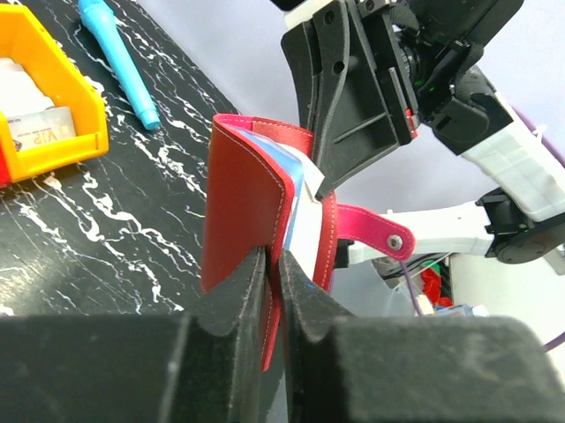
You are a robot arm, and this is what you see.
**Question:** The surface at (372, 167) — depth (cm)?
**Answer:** 76

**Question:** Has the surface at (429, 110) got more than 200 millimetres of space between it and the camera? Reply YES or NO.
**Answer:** YES

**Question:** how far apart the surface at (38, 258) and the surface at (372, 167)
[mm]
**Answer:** 630

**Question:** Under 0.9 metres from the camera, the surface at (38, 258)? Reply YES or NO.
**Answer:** YES

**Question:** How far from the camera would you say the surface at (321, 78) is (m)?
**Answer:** 0.22

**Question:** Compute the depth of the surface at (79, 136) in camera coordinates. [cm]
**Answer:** 42

